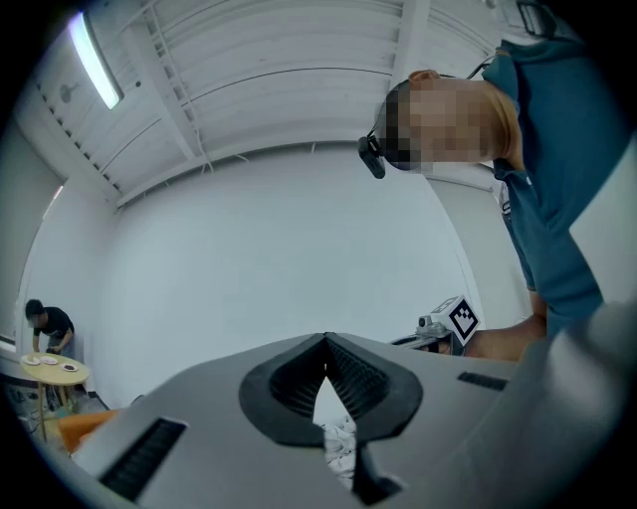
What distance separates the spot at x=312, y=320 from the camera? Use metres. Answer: 0.684 m.
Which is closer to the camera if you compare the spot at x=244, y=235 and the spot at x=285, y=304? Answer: The spot at x=285, y=304.
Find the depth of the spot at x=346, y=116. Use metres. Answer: 1.085 m.
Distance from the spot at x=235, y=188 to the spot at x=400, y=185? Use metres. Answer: 1.341 m.
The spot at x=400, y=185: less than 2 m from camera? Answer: Yes.
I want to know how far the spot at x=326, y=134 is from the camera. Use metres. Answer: 1.097 m.
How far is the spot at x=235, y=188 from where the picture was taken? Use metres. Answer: 1.104 m.
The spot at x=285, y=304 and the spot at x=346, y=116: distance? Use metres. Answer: 1.632 m.
